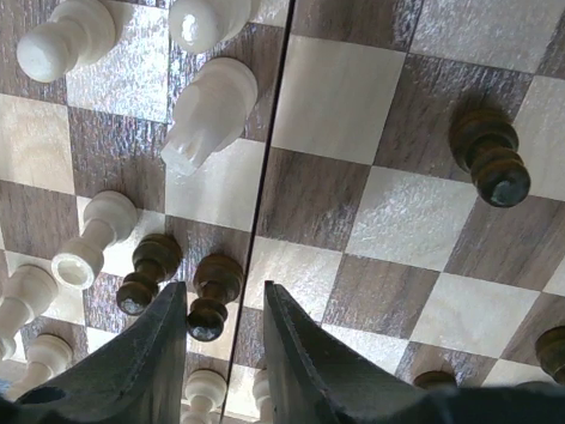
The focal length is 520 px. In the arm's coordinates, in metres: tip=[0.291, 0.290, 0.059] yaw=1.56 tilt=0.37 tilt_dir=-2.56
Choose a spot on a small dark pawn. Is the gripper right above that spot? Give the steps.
Small dark pawn: pixel (157, 255)
Going straight down, the gripper lands at: (237, 255)
Gap right in the picture ≈ -0.024 m
Gap up in the picture ≈ 0.002 m
Picture right, in the arm's axes = (cos(yaw), sin(yaw)) = (cos(1.56), sin(1.56)) = (0.011, 1.000)
Picture up, in the arm's axes = (-sin(yaw), cos(yaw)) = (-1.000, 0.011)
Move = gap right × picture right + gap up × picture up = -0.024 × (0.011, 1.000) + 0.002 × (-1.000, 0.011) = (-0.002, -0.024) m
New position = tip + move = (0.291, 0.290) + (-0.002, -0.024) = (0.289, 0.266) m
Length of the move = √((-0.002)² + (-0.024)²) = 0.024 m
Lined up (within 0.02 m)? 0.024 ≥ 0.02, so no
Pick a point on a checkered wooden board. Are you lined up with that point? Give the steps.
Checkered wooden board: pixel (432, 277)
Going straight down, the gripper lands at: (237, 255)
Gap right in the picture ≈ 0.060 m
Gap up in the picture ≈ -0.001 m
Picture right, in the arm's axes = (cos(yaw), sin(yaw)) = (cos(1.56), sin(1.56)) = (0.011, 1.000)
Picture up, in the arm's axes = (-sin(yaw), cos(yaw)) = (-1.000, 0.011)
Move = gap right × picture right + gap up × picture up = 0.060 × (0.011, 1.000) + (-0.001) × (-1.000, 0.011) = (0.002, 0.060) m
New position = tip + move = (0.291, 0.290) + (0.002, 0.060) = (0.293, 0.350) m
Length of the move = √(0.002² + 0.060²) = 0.060 m
Lined up (within 0.02 m)? 0.060 ≥ 0.02, so no
